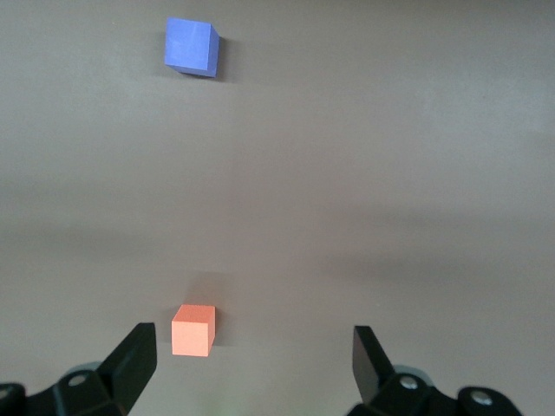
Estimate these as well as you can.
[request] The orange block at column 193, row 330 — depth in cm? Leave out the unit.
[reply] 55.3
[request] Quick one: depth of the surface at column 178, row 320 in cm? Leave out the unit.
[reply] 55.6
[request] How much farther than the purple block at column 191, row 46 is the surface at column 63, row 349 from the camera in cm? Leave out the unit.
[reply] 16.9
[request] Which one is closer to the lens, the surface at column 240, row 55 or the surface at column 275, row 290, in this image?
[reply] surface at column 240, row 55
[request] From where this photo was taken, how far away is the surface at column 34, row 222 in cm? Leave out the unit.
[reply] 56.9
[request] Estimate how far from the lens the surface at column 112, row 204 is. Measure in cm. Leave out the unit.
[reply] 56.3
